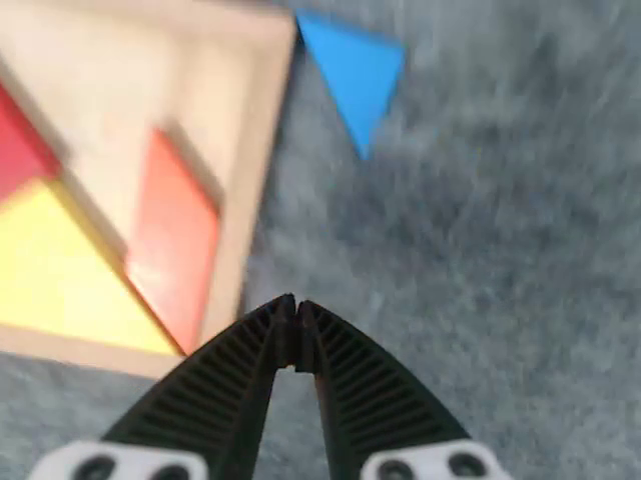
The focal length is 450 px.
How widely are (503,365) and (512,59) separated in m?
0.104

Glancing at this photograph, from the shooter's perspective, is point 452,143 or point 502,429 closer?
point 452,143

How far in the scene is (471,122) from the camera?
0.145 metres

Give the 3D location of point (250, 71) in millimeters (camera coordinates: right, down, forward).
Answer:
(-24, -51, 138)

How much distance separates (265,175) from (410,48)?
0.196 feet

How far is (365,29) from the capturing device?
0.138 meters

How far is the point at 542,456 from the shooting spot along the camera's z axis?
6.77 inches

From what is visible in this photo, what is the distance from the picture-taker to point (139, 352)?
0.483 feet

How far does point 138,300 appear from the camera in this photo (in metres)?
0.144

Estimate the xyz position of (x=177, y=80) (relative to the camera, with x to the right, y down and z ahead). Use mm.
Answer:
(-47, -49, 139)

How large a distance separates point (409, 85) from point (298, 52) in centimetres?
3.6

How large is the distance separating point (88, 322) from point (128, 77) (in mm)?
78

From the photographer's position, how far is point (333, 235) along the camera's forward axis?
0.151m

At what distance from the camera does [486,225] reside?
0.499 feet

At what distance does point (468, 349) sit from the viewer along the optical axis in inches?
6.34

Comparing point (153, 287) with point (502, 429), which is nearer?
point (153, 287)

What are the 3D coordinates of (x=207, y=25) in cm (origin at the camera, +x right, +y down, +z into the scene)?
(-3.5, -6.1, 12.9)

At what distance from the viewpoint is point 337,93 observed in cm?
13.5

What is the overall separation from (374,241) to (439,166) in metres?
0.032

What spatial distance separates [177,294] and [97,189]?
1.62 inches

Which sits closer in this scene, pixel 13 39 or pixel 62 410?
pixel 13 39
